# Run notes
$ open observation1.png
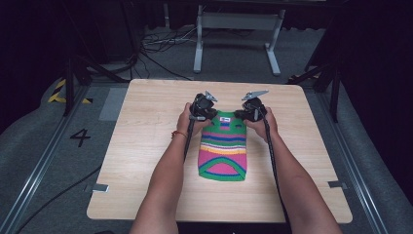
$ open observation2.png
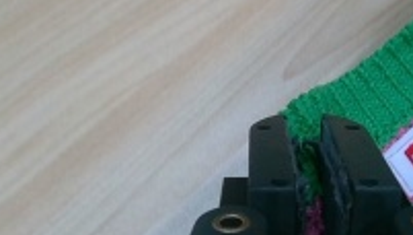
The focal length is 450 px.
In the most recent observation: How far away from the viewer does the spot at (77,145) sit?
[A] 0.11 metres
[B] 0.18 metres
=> [B] 0.18 metres
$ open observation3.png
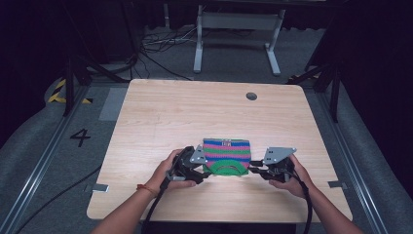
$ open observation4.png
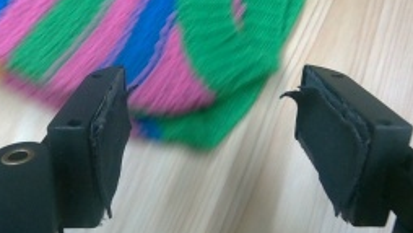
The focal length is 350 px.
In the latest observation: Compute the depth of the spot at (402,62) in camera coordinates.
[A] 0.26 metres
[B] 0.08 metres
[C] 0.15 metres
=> [C] 0.15 metres
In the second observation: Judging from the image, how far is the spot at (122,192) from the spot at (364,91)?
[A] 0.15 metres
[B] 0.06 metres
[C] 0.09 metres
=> [C] 0.09 metres
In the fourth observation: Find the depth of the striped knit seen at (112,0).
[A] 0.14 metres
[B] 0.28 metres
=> [A] 0.14 metres
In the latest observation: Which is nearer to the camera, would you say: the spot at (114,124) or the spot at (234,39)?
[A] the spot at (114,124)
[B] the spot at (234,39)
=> [A] the spot at (114,124)
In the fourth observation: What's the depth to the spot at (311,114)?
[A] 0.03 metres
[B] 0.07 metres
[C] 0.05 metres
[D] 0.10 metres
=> [D] 0.10 metres
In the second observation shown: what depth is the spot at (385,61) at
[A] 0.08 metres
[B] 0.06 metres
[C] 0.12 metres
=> [C] 0.12 metres
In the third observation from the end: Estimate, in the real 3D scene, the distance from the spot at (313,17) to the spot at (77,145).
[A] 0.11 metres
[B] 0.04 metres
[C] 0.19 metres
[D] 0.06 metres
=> [A] 0.11 metres
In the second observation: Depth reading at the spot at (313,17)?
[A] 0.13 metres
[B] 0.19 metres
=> [B] 0.19 metres
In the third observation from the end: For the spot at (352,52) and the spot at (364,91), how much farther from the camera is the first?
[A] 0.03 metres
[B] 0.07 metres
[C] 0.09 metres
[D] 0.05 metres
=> [B] 0.07 metres
